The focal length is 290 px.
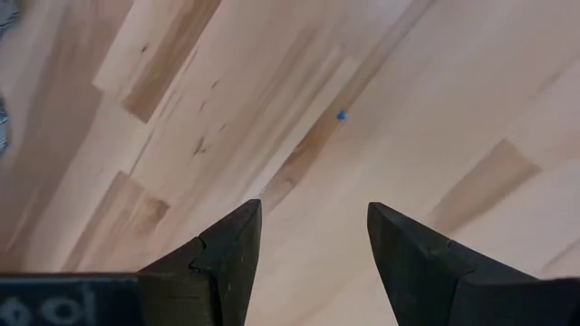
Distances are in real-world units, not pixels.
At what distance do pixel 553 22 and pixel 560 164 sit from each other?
0.268 ft

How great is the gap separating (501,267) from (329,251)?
0.15m

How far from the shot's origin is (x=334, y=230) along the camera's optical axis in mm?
201

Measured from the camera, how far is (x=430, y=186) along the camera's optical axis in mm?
187

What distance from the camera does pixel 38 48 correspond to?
19.0cm

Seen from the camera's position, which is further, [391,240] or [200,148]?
[200,148]

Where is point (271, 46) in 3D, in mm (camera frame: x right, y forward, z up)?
(-12, 175, 71)

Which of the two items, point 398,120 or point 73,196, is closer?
point 398,120

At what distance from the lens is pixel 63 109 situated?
0.20 m

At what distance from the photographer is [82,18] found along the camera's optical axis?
0.597 ft

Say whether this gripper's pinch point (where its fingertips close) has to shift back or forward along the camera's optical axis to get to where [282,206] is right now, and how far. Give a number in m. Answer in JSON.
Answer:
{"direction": "forward", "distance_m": 0.091}

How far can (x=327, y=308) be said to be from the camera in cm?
21.9

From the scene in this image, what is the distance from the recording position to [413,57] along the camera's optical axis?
6.63 inches

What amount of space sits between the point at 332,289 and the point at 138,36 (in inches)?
8.45

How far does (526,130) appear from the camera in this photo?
0.17 meters

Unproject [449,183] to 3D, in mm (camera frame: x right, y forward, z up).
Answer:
(99, 185, -11)

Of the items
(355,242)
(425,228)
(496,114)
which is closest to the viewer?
(425,228)

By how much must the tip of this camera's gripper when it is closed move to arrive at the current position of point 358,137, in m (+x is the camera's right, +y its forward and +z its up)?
(0.031, 0.074, 0.037)

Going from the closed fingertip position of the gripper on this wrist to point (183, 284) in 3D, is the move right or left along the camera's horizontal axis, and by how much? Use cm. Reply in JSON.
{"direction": "left", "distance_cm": 2.8}

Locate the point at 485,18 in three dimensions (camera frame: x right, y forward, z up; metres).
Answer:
(0.106, 0.160, 0.081)

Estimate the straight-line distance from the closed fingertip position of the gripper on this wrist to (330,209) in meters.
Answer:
0.09

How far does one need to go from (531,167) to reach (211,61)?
207mm

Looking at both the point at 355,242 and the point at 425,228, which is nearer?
the point at 425,228

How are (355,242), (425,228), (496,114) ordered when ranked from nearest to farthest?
(425,228) < (496,114) < (355,242)

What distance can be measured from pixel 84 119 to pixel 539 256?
31.9cm

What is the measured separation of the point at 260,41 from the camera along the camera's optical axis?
17.5 centimetres

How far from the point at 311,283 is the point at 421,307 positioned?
152 mm
